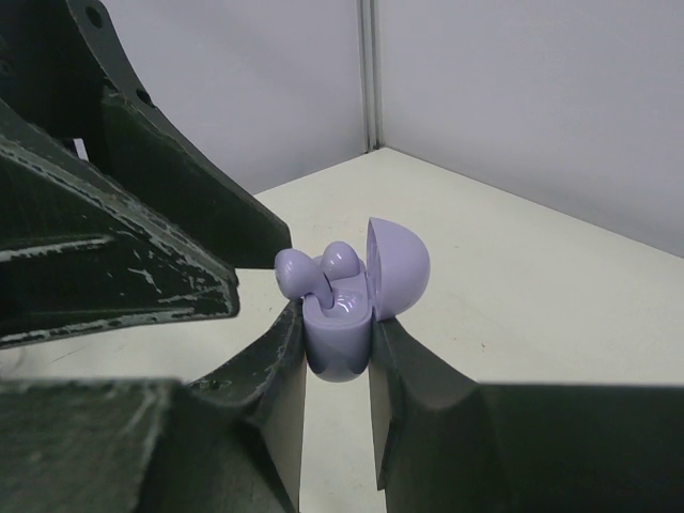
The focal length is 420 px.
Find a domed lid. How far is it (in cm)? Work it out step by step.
Pixel: (398, 259)
Opposite edges: (398, 224), (398, 314)
Apparent size = 314 - 224 = 90 px
Real size ≈ 2.7 cm
Distance = focal length × real size / apparent size = 420 × 2.7 / 90 = 12.6 cm
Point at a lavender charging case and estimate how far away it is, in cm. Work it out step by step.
Pixel: (392, 283)
Opposite edges: (309, 365), (412, 233)
Apparent size = √((412 - 309)² + (365 - 233)²) = 167 px
Real size ≈ 4.8 cm
Distance = focal length × real size / apparent size = 420 × 4.8 / 167 = 12.1 cm
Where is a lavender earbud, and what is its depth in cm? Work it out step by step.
Pixel: (300, 278)
Opposite edges: (274, 269), (329, 284)
Apparent size = √((329 - 274)² + (284 - 269)²) = 57 px
Real size ≈ 1.7 cm
Distance = focal length × real size / apparent size = 420 × 1.7 / 57 = 12.5 cm
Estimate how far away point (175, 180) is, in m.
0.149
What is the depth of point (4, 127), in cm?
9.7
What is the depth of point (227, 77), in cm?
70.2
